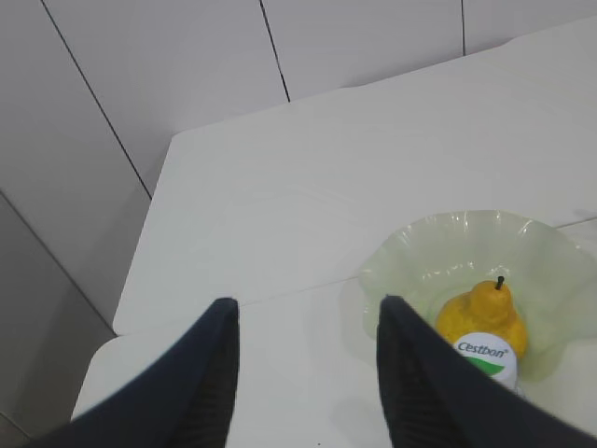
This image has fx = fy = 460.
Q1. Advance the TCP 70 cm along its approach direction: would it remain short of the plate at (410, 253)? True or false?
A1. False.

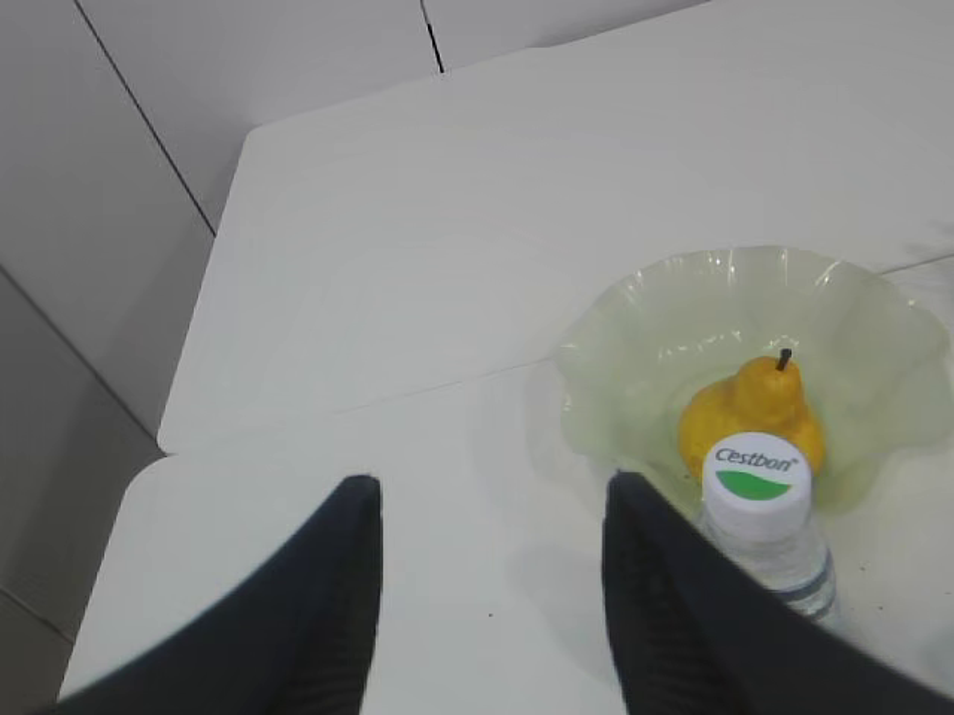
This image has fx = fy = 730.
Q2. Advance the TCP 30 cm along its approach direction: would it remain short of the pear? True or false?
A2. False.

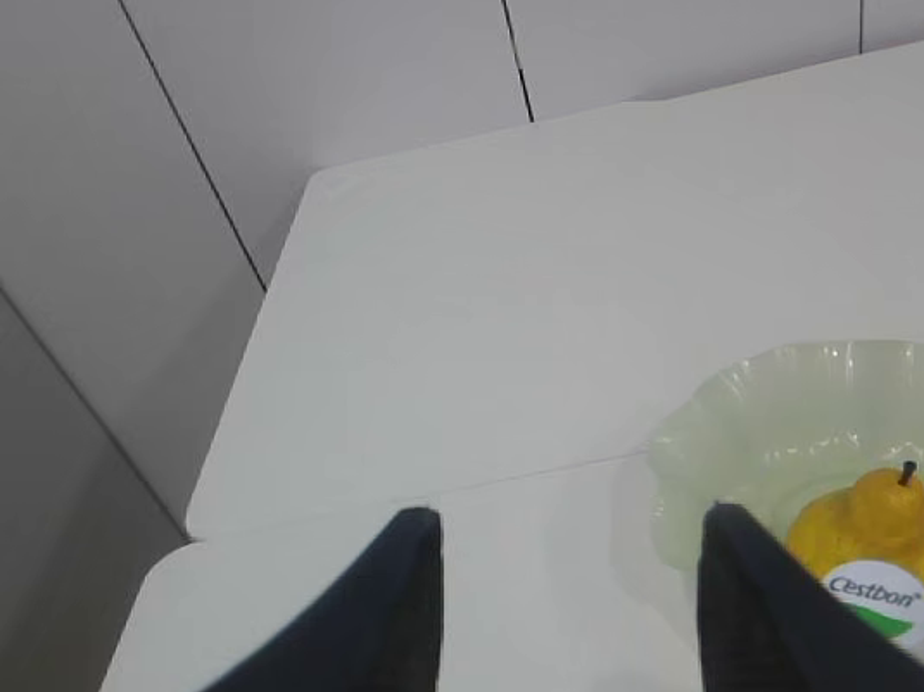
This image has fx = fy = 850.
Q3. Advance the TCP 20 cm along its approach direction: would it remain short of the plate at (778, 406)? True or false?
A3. True.

